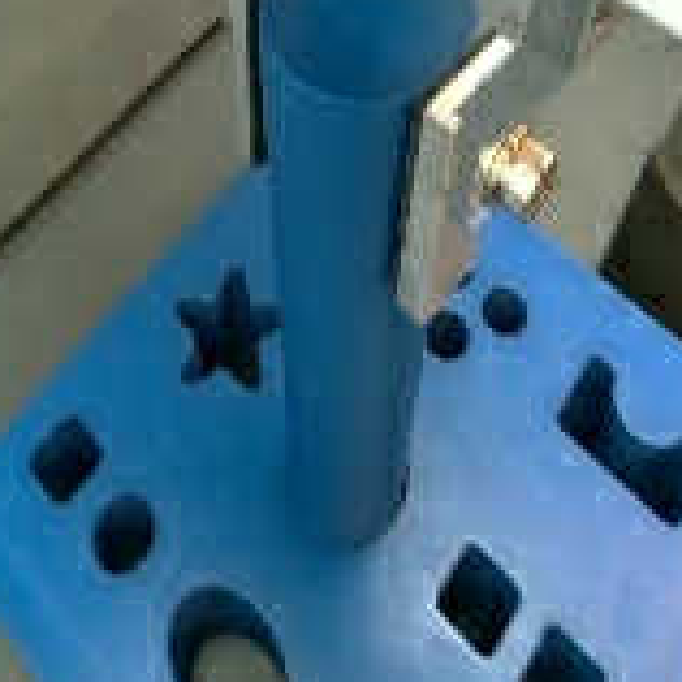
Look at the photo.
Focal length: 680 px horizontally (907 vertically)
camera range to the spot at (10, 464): 24.2 cm.
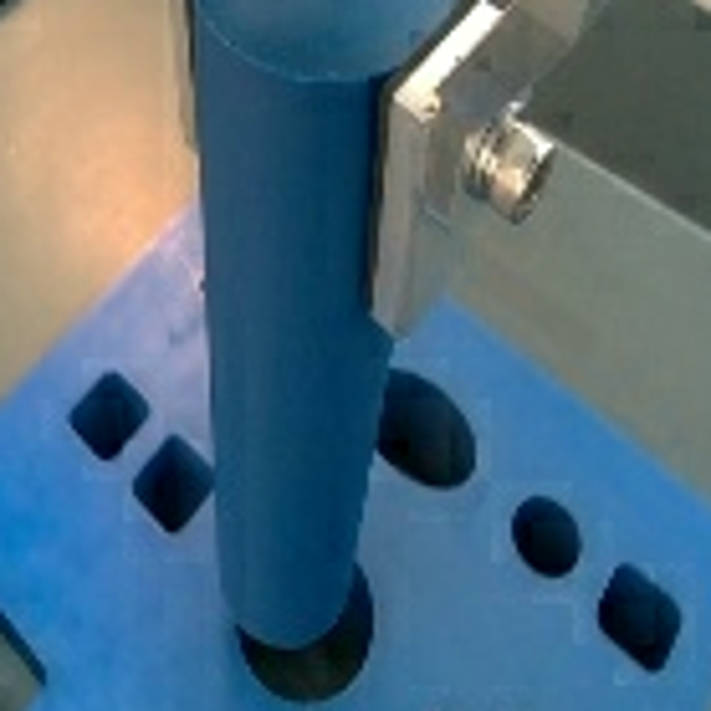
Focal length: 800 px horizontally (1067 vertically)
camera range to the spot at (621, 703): 24.5 cm.
